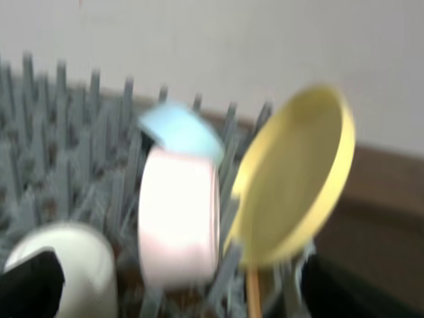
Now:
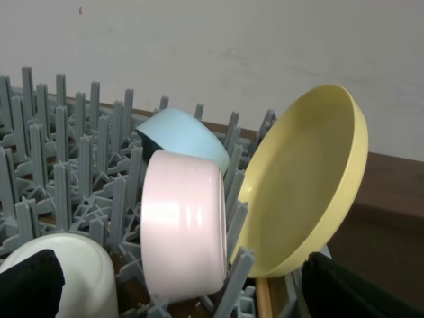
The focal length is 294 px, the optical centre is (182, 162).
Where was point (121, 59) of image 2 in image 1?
[121, 48]
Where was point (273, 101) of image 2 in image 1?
[271, 93]
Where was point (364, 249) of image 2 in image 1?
[350, 241]
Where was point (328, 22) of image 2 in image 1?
[328, 15]
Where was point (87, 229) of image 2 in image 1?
[89, 215]
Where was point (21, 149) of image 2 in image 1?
[22, 140]
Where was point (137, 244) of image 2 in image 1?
[134, 233]
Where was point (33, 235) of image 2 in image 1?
[37, 223]
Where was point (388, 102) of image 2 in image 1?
[384, 96]
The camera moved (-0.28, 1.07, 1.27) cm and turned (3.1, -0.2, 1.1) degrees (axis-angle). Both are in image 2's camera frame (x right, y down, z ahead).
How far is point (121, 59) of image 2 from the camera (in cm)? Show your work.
Match in image 1: (121, 48)
Lens distortion: small
Corrected for the turn = (121, 48) rotated by (-3.1, 0.2, -1.1) degrees = (121, 67)
Shift in y = 67 - 59 = 8 px, too small to triangulate
Depth ≈ 56.4 cm
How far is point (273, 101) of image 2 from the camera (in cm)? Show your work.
Match in image 1: (271, 93)
Lens distortion: small
Corrected for the turn = (271, 93) rotated by (-3.1, 0.2, -1.1) degrees = (270, 108)
Shift in y = 108 - 101 = 7 px, too small to triangulate
Depth ≈ 59.7 cm
